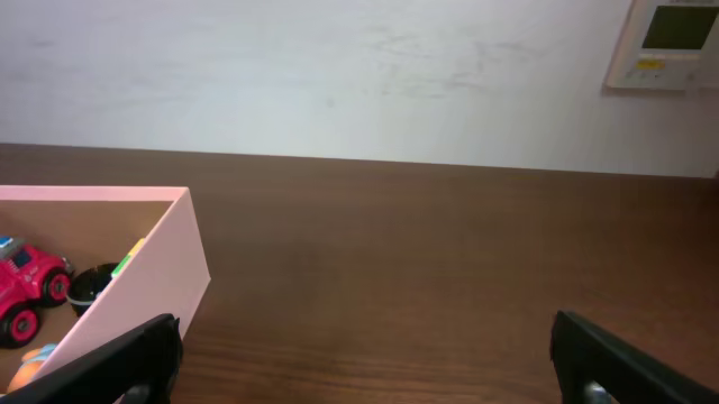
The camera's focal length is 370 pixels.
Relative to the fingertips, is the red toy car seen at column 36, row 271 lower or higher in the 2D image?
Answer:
Higher.
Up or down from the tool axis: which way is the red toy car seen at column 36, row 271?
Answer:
Down.
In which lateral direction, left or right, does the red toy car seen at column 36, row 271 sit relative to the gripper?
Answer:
Left.
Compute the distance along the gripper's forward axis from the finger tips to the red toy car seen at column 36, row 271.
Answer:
17.5 cm.
